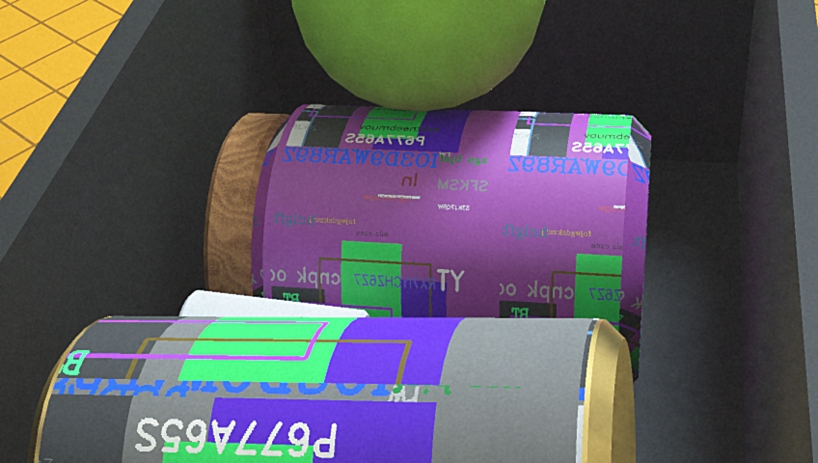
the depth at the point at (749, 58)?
Approximately 45.3 centimeters.
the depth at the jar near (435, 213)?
Approximately 35.9 centimeters.
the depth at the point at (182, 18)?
Approximately 40.1 centimeters.
